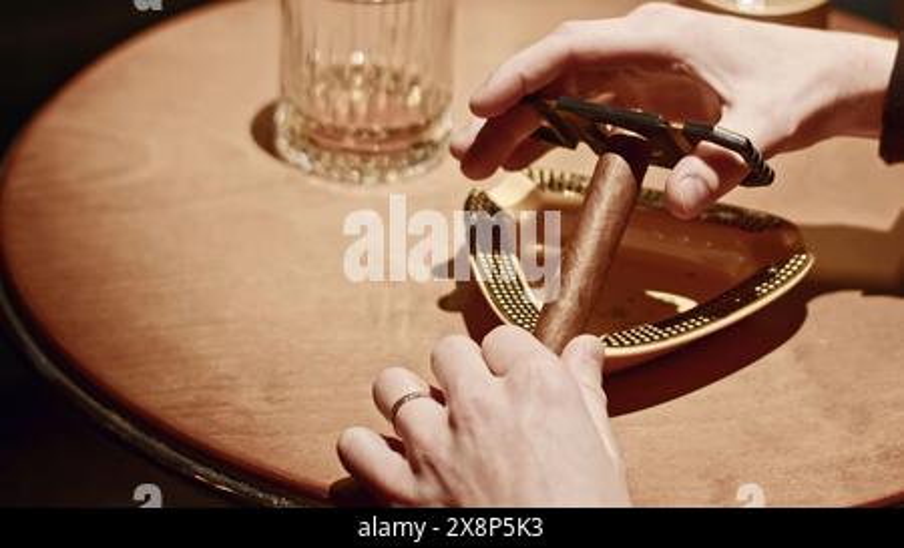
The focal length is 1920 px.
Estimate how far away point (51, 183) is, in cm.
120.8
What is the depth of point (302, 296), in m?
1.106
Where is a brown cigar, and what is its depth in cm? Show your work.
Position in the image: (595, 239)
Edge pixels: (553, 350), (633, 135)
Apparent span = √((633 − 553)² + (350 − 135)²) = 229 px
Physical span ≈ 12.1 cm
Depth = focal length × physical span ÷ apparent span = 1920 × 12.1 ÷ 229 = 101.4 cm
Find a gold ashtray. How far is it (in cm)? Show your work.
Position in the image: (645, 265)
Edge pixels: (473, 249), (802, 278)
Apparent span = √((802 − 473)² + (278 − 249)²) = 330 px
Physical span ≈ 19.0 cm
Depth = focal length × physical span ÷ apparent span = 1920 × 19.0 ÷ 330 = 110.5 cm
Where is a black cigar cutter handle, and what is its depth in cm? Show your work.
Position in the image: (647, 125)
Edge pixels: (529, 101), (774, 171)
Apparent span = √((774 − 529)² + (171 − 101)²) = 255 px
Physical span ≈ 13.7 cm
Depth = focal length × physical span ÷ apparent span = 1920 × 13.7 ÷ 255 = 103.2 cm
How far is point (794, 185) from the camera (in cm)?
122.7
